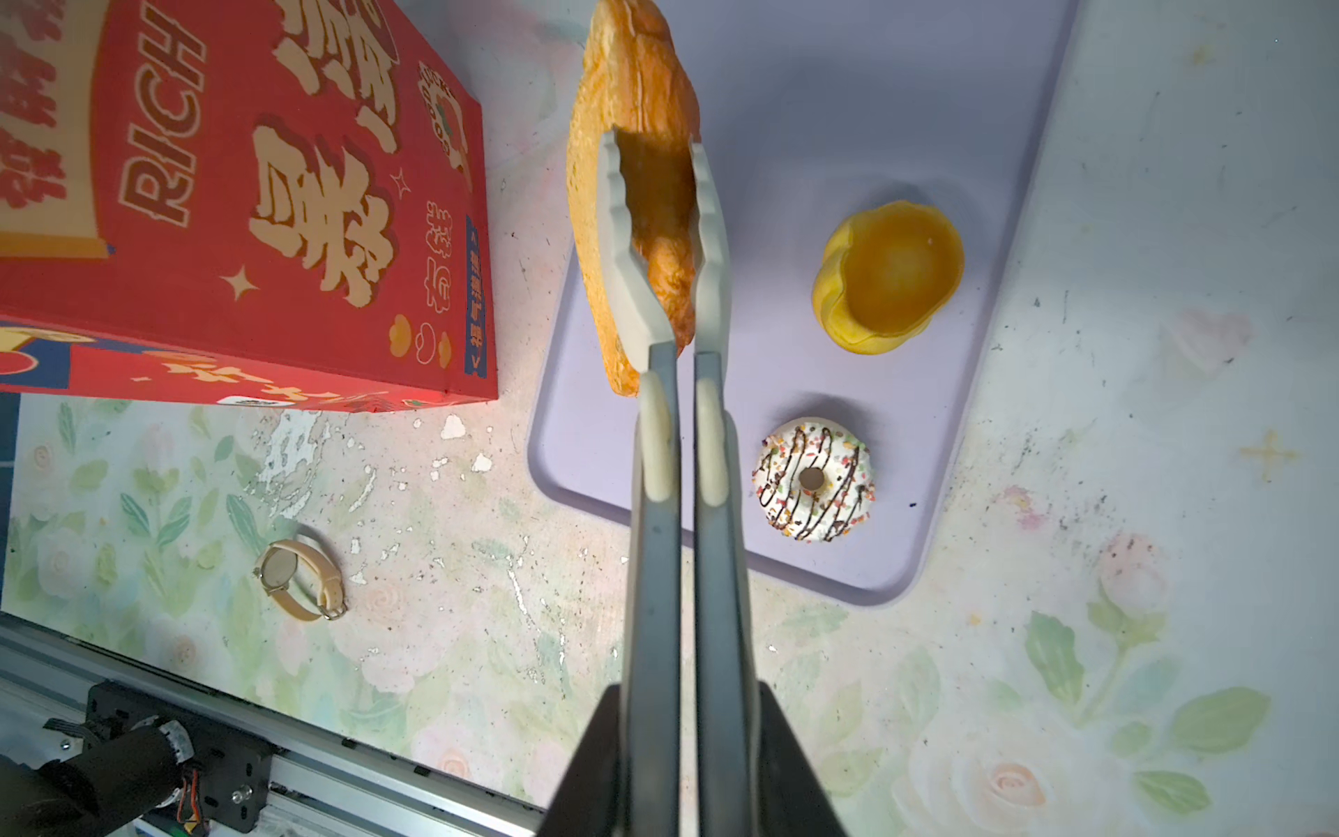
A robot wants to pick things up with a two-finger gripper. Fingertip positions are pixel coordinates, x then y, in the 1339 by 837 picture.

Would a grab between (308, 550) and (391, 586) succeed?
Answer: No

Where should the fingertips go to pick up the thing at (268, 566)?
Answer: [[301, 521], [327, 631]]

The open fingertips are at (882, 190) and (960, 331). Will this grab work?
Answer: Yes

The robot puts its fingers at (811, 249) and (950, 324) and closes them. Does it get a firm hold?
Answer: Yes

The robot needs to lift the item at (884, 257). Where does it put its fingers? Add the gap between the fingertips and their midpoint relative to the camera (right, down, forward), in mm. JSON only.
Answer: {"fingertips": [[848, 210], [918, 358]], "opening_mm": 90, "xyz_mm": [116, -84, 271]}

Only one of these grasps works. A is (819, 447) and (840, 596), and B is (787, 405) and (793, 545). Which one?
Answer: B

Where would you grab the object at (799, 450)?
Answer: [[751, 518], [870, 430]]

